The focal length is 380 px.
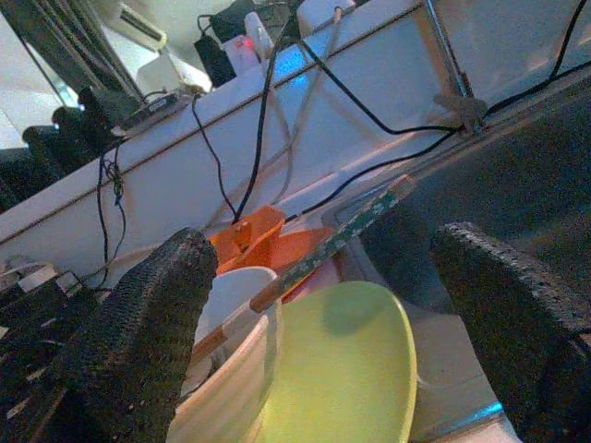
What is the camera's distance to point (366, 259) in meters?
0.360

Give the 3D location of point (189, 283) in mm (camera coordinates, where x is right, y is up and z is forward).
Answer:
(-26, -15, 89)

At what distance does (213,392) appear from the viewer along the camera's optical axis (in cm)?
15.1

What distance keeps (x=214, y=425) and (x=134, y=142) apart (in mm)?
497

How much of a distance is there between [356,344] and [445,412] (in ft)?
0.210

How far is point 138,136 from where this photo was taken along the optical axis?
556mm

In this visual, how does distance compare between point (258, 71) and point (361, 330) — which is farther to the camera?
point (258, 71)

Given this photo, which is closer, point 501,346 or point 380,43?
point 501,346

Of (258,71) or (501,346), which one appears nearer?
(501,346)

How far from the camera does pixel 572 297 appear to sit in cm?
6.4

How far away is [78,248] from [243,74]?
395 mm

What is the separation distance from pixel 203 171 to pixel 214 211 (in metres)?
0.066

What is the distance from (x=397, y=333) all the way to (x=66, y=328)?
20.41 inches

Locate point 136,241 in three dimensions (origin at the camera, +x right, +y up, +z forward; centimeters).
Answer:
(-26.6, -3.2, 61.4)

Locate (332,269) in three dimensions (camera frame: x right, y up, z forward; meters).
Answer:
(0.034, -0.047, 0.366)

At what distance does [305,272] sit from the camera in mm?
184

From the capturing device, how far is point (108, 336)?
0.063 meters

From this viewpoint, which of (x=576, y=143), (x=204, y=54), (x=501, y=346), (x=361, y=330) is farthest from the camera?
(x=204, y=54)

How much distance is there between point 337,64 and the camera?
1.759ft

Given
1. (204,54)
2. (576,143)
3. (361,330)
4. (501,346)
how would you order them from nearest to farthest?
(501,346) → (361,330) → (576,143) → (204,54)

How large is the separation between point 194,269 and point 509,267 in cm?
7.0

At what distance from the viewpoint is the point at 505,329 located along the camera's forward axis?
75 mm

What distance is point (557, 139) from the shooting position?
487mm
